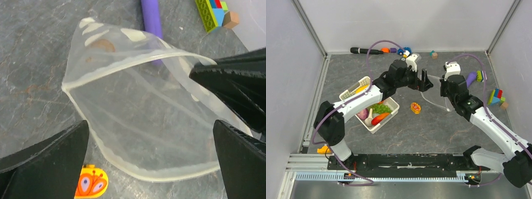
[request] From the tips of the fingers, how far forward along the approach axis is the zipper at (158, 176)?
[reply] 0.050 m forward.
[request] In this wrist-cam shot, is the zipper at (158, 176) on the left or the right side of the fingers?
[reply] Should be right.
